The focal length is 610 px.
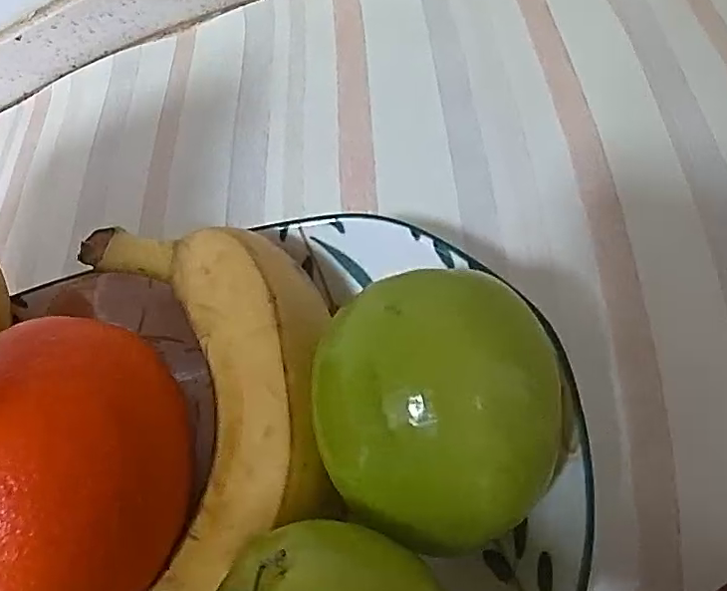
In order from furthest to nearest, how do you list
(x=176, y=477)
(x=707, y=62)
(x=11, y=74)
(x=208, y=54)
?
1. (x=11, y=74)
2. (x=208, y=54)
3. (x=707, y=62)
4. (x=176, y=477)

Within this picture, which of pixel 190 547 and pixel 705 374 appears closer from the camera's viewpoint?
pixel 190 547

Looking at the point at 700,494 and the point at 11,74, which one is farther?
the point at 11,74

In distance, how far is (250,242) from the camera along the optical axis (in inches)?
6.44

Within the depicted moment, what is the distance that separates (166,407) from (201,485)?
24 mm

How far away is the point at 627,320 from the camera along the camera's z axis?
0.175m

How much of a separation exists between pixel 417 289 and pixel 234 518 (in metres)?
0.069

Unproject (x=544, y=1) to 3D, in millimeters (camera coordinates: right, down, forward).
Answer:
(80, -135, 247)

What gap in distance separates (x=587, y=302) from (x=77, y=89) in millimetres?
282

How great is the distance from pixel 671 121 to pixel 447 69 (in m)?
0.088

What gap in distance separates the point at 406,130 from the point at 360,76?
40 millimetres

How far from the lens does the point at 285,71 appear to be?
0.261m

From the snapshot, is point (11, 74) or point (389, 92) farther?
point (11, 74)

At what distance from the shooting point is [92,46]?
0.308 m

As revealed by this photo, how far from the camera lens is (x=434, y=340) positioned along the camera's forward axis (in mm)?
115

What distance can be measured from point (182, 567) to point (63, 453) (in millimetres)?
43

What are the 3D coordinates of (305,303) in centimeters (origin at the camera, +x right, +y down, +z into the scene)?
(-1.5, 0.2, 15.8)

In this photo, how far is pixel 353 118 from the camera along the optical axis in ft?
0.778

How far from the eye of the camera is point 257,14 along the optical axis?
286mm

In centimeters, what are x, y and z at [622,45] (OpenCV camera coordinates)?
(10.5, -10.9, 22.6)

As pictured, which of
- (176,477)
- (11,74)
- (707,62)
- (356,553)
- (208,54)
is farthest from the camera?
(11,74)

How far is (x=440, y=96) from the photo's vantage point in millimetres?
232

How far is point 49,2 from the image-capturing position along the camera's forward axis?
287 millimetres
